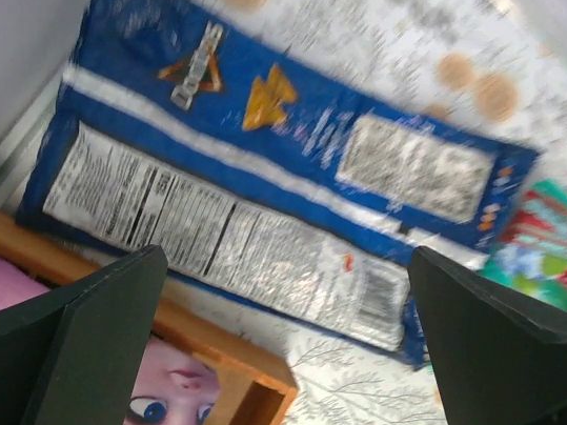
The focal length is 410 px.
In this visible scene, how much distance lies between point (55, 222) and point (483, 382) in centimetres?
26.1

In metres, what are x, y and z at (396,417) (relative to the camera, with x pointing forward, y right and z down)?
(0.322, 0.089, 0.162)

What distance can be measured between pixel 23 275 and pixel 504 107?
355 millimetres

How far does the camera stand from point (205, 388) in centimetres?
22.9

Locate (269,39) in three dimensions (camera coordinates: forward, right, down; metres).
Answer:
(0.297, -0.010, -0.127)

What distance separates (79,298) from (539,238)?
32.5 cm

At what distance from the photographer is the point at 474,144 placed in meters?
0.305

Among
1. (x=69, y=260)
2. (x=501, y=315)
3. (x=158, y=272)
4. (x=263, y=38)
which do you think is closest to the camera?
(x=501, y=315)

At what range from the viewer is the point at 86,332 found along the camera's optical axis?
0.321 feet

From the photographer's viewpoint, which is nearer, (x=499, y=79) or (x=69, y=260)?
(x=69, y=260)

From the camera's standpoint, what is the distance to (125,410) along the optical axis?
0.122 m

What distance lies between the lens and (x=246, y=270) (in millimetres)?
276

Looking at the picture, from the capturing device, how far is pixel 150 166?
0.268m

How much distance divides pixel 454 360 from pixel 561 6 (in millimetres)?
355

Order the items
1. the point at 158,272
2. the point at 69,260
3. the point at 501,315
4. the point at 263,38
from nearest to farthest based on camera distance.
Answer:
the point at 501,315
the point at 158,272
the point at 69,260
the point at 263,38

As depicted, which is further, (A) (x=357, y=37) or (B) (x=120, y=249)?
(A) (x=357, y=37)

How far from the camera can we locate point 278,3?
11.70 inches

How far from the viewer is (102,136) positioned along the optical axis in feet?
0.879

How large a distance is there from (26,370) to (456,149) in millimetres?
299

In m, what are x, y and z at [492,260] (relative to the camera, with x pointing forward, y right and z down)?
(0.310, 0.162, 0.037)

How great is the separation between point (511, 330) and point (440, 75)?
0.280 metres

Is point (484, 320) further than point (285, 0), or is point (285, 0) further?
point (285, 0)

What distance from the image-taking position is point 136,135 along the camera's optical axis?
0.874ft
